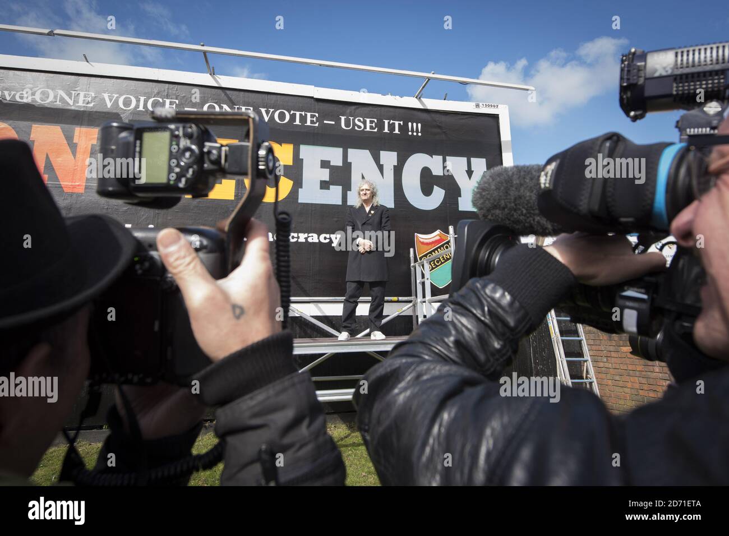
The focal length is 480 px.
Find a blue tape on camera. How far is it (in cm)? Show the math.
Location: (661, 186)
Opposite edges: (656, 227), (670, 145)
Span in the image = sqrt((670 - 656)**2 + (227 - 145)**2) = 83 px
True span ~ 9.6 cm
Depth = focal length * true span / span in the image = 480 * 9.6 / 83 = 55.5 cm
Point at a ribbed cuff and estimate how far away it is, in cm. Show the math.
Location: (247, 370)
Opposite edges: (199, 394), (293, 346)
Span in the image = sqrt((293 - 199)**2 + (394 - 346)**2) = 106 px
True span ~ 11.1 cm
Depth = focal length * true span / span in the image = 480 * 11.1 / 106 = 50.3 cm
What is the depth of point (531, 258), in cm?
60.2
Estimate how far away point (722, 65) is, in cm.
56.7
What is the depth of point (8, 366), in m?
0.477
